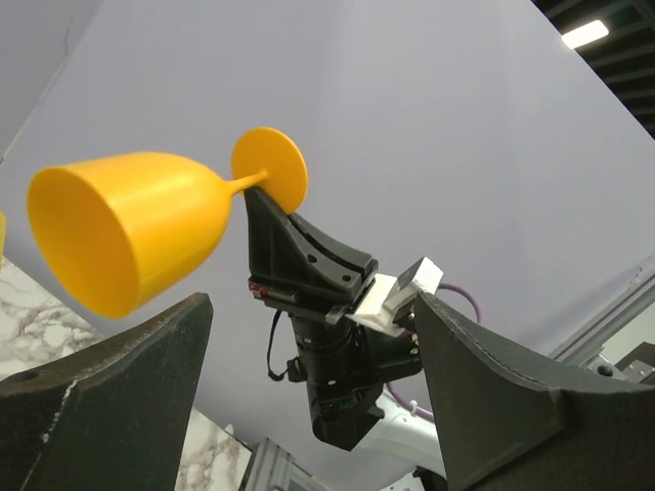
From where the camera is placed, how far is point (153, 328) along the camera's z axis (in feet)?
0.347

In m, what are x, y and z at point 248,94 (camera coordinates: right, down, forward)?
(-0.140, -0.264, 0.676)

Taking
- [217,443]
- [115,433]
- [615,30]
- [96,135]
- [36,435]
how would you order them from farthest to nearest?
[615,30]
[217,443]
[96,135]
[115,433]
[36,435]

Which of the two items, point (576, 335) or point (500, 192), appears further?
point (576, 335)

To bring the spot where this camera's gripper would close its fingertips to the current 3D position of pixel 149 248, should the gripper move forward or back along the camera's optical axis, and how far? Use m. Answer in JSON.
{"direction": "forward", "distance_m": 0.044}

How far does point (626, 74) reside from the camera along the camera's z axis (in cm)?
244.4

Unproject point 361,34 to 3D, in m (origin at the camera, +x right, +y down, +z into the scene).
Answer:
(0.049, -0.345, 0.635)

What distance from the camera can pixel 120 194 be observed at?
18.6 cm

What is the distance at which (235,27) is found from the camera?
0.649 m

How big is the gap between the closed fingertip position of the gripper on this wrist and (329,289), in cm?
18.0

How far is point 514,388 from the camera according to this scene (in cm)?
7.0

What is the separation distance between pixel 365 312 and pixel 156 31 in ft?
2.041

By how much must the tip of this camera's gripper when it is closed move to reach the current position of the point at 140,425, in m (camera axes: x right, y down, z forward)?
(-0.038, 0.022, -0.056)

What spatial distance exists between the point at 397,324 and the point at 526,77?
52.7 cm

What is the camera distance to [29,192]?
202mm

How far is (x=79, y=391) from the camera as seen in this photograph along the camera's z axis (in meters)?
0.070

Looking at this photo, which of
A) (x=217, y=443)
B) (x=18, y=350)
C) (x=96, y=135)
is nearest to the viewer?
(x=18, y=350)

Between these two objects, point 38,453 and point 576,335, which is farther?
point 576,335

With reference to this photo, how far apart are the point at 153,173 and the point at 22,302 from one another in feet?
2.287

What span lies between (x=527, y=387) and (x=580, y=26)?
310.4cm

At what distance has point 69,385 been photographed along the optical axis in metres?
0.068

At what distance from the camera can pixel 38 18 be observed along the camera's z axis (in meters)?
0.595

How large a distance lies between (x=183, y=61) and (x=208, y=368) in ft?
1.937

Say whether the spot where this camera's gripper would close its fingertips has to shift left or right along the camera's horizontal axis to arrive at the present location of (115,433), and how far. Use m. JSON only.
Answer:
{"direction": "left", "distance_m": 0.038}

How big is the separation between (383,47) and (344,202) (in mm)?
258

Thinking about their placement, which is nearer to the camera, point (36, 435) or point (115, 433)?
point (36, 435)

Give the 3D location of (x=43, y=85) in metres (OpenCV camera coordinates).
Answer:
(-0.505, -0.290, 0.696)
